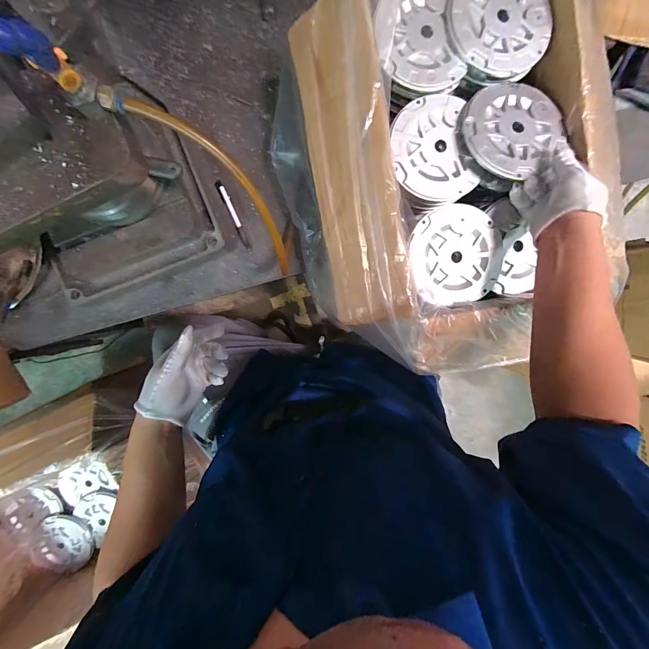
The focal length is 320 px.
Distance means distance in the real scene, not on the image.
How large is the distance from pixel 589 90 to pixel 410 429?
469mm

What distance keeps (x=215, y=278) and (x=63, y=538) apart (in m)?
0.70

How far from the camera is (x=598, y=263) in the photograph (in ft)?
1.14

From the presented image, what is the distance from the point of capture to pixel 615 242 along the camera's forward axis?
0.42 m

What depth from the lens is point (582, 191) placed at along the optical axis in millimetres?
348

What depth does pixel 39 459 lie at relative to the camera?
56.1 centimetres

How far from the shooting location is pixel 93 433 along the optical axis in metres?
0.56

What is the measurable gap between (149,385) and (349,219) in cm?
34.1

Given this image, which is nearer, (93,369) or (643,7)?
(643,7)

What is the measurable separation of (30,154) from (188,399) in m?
0.30

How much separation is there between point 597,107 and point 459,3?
215mm

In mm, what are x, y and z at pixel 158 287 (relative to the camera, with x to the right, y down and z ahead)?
(-314, -71, 612)

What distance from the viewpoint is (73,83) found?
0.865ft

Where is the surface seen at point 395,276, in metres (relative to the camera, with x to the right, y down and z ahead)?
(0.094, -0.063, 0.430)

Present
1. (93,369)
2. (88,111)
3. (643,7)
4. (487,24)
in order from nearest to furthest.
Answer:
(88,111) < (487,24) < (643,7) < (93,369)

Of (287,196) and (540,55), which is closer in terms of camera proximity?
(540,55)

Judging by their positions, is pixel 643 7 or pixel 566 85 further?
pixel 643 7

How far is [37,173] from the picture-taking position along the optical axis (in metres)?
0.30

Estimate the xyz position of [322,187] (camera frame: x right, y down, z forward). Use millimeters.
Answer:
(-3, -200, 473)

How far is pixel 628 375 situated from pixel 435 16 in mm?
482

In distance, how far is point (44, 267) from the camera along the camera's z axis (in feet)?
1.90

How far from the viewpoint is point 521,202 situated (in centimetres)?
43.4

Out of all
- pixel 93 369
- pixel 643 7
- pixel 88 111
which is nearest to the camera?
pixel 88 111
